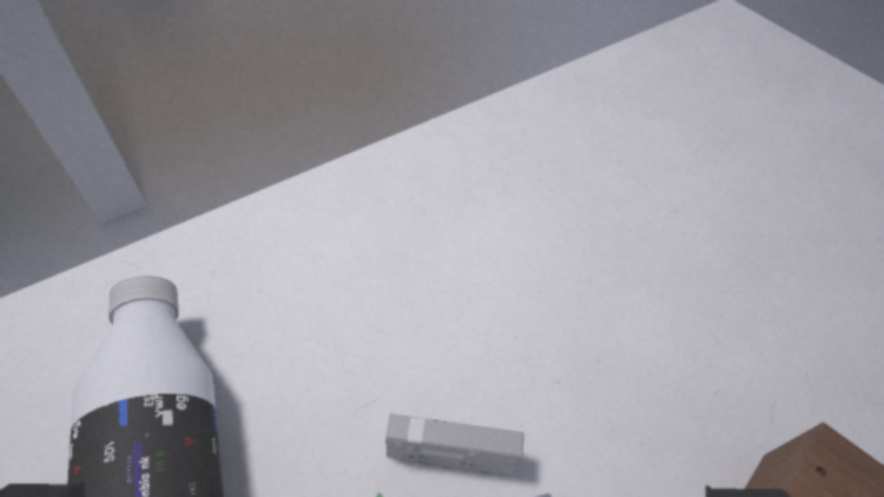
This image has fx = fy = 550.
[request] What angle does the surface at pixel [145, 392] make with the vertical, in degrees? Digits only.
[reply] 73
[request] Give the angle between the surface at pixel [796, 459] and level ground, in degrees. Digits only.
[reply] 89
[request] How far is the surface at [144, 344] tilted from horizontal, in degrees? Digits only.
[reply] 29
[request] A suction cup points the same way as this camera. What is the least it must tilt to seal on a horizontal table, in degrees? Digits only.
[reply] 37
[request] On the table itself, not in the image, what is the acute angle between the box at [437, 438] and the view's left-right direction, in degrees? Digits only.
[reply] 7
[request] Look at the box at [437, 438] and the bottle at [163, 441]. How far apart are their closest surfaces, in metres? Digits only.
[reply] 0.068
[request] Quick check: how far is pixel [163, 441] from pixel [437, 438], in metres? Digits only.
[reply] 0.108
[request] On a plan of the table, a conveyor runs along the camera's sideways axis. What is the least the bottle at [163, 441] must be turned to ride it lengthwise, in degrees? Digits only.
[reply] 71
